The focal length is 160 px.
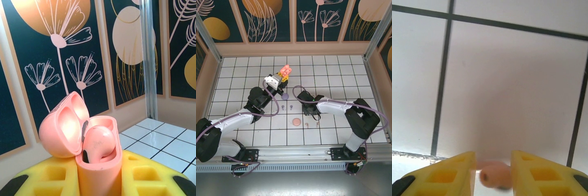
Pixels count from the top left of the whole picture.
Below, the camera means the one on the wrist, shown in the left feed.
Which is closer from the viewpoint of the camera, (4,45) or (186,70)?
(4,45)

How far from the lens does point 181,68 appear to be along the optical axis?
69.8 centimetres

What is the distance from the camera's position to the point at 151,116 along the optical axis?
86.8 centimetres

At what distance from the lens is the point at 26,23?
1.524ft

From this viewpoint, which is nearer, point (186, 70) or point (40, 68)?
point (40, 68)

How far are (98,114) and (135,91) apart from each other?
239 millimetres

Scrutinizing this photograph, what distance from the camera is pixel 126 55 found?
2.372 ft

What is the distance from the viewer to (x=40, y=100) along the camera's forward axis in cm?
51.6

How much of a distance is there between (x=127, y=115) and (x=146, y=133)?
13.3 centimetres

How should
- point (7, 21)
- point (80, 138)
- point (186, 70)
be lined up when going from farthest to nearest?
point (186, 70)
point (7, 21)
point (80, 138)

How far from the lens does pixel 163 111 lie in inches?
32.58

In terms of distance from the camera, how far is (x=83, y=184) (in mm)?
71

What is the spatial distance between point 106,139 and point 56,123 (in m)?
0.025

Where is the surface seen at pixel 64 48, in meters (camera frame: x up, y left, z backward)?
(0.166, 0.113, -0.542)

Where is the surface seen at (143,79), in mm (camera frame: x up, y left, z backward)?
(92, -234, -821)

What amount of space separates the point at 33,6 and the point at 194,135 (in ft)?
2.318

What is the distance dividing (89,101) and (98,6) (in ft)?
1.173

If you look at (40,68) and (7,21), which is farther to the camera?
(40,68)

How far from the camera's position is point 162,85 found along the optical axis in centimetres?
79.4

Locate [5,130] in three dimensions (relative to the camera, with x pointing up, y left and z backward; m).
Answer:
(-0.093, 0.269, -0.467)

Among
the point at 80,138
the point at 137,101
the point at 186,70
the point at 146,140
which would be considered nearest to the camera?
the point at 80,138

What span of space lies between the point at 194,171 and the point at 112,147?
1.600ft

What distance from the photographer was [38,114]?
519 millimetres
